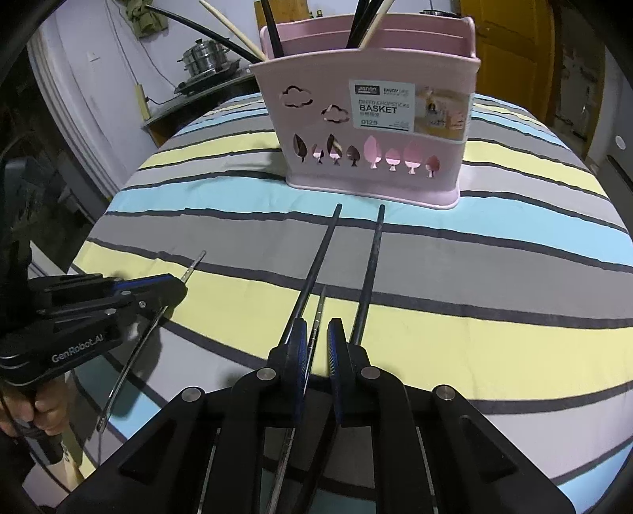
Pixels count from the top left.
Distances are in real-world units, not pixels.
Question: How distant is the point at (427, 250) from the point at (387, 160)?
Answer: 2.6 inches.

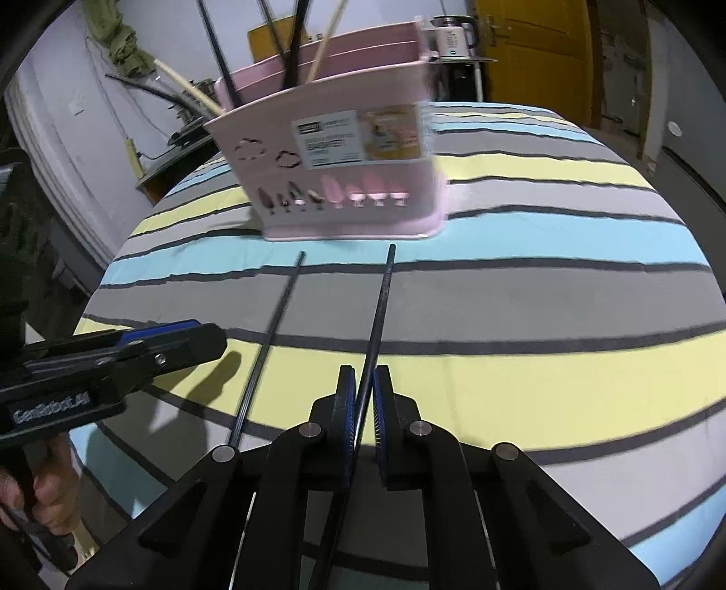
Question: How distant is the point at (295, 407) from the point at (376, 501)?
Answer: 2.3 inches.

